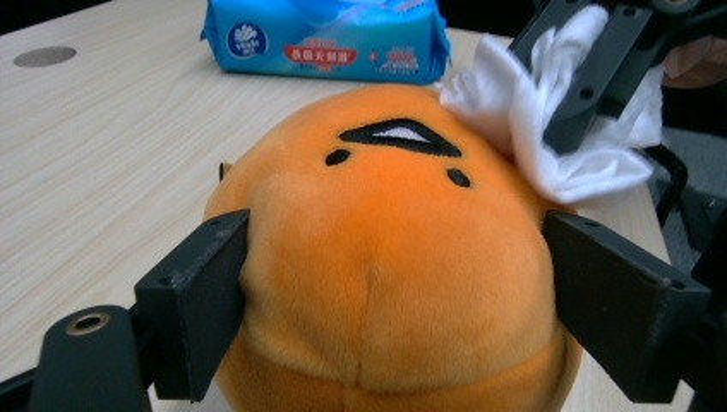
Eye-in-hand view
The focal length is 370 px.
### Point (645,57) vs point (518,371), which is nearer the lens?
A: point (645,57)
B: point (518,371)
B

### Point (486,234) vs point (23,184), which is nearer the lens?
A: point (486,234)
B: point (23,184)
A

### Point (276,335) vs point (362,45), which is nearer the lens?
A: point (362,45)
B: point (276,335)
B

